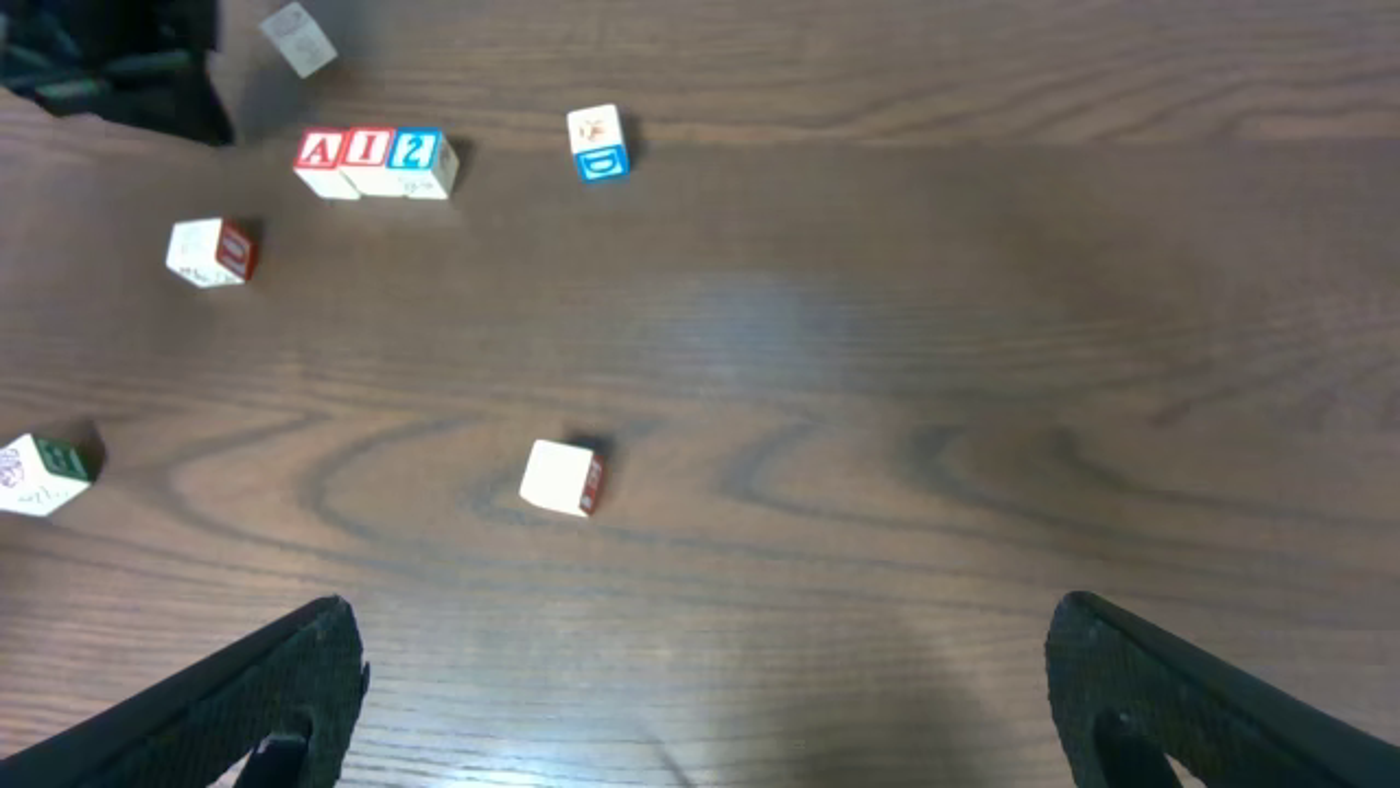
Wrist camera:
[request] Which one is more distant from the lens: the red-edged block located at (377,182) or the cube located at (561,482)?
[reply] the red-edged block
